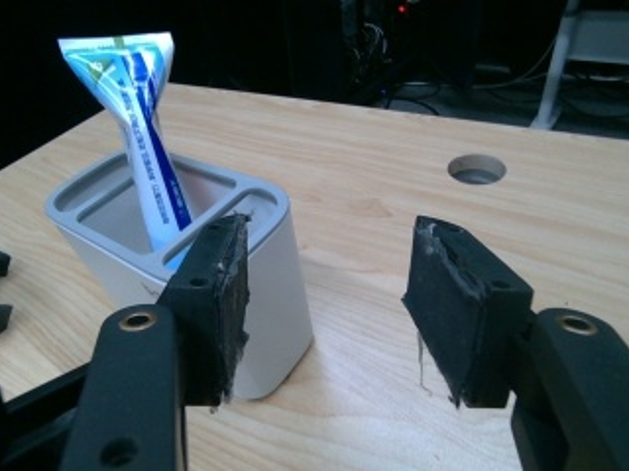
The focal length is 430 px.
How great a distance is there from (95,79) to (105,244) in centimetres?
8.5

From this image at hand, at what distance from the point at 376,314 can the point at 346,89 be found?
150.1cm

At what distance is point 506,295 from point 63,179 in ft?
1.759

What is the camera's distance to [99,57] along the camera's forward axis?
0.217 m

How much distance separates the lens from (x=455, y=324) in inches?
3.28

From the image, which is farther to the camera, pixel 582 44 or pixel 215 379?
pixel 582 44

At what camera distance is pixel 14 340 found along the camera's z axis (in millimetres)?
318

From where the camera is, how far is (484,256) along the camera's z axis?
0.276ft

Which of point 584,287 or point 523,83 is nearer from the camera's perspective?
point 584,287

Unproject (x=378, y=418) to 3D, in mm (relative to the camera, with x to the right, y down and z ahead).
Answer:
(35, 102, 239)

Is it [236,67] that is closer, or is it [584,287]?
[584,287]

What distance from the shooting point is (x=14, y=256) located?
0.395m

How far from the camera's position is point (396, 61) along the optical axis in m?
1.843

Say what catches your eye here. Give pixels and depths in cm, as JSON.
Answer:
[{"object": "pale grey compartmented plastic holder", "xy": [272, 285], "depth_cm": 21.3}, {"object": "blue-and-white squeezed tube", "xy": [142, 126], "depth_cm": 21.3}]

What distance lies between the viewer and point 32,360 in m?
0.303

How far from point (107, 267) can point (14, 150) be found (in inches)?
33.31

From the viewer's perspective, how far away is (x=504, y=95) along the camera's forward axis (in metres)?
1.774

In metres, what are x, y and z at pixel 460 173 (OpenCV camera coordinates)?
(0.140, -0.060, 0.417)
